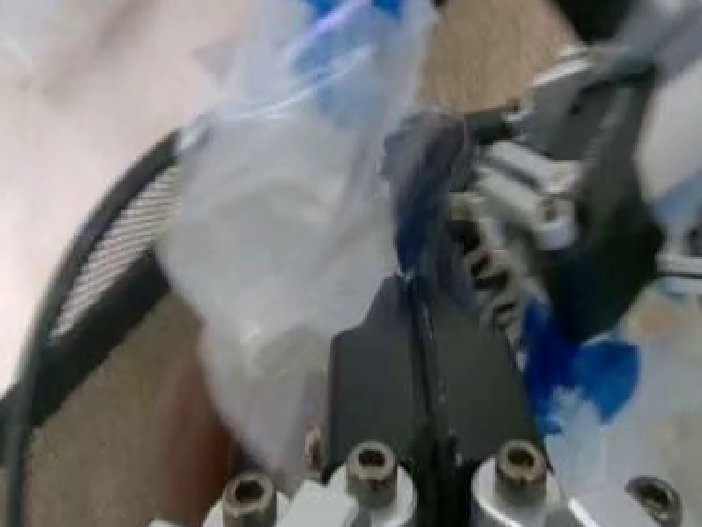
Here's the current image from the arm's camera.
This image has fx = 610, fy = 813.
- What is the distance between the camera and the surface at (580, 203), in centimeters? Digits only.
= 16.4
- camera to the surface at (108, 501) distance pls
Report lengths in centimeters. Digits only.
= 52.2
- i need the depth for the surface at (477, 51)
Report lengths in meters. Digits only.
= 0.617
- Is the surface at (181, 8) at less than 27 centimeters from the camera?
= No
